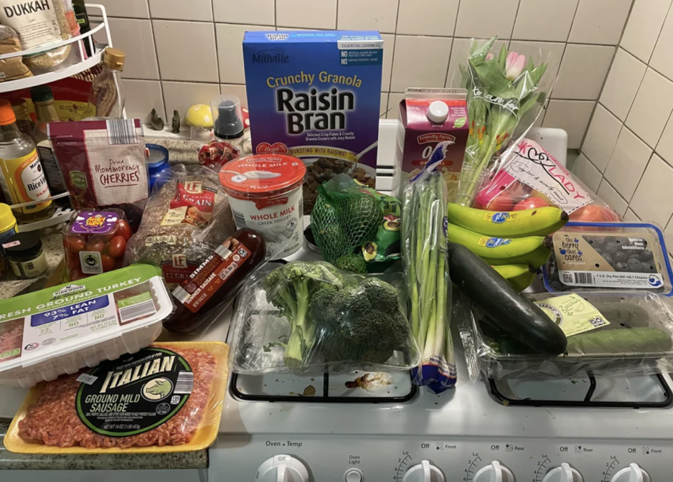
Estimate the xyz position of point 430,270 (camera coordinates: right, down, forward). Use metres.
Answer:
(0.13, 0.04, 0.68)

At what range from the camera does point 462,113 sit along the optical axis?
2.61 feet

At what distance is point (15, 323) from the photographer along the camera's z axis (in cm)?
61

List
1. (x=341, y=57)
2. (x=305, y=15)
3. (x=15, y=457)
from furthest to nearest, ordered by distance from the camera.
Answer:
1. (x=305, y=15)
2. (x=341, y=57)
3. (x=15, y=457)

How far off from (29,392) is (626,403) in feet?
2.47

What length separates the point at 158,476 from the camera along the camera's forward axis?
585 mm

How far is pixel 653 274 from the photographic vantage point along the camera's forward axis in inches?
29.3

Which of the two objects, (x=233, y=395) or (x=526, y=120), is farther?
(x=526, y=120)

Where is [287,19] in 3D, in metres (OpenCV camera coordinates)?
(-0.10, -0.46, 0.99)

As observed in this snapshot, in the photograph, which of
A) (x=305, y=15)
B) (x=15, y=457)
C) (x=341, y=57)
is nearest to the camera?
(x=15, y=457)

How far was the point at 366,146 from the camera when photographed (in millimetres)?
871

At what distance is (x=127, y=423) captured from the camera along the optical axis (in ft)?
1.84

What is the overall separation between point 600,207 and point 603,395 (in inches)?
15.7

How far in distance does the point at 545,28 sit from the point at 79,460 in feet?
3.66

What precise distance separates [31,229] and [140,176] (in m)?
0.21

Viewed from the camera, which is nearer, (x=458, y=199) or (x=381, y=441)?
(x=381, y=441)

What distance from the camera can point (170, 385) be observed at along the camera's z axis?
0.60 meters

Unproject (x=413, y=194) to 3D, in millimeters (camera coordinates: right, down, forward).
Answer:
(121, -73, 760)

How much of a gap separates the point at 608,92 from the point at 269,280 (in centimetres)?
88

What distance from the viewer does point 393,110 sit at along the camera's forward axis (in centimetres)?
111

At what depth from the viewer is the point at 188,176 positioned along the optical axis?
2.89ft

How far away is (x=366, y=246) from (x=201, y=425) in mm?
344

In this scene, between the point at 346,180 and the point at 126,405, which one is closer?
the point at 126,405
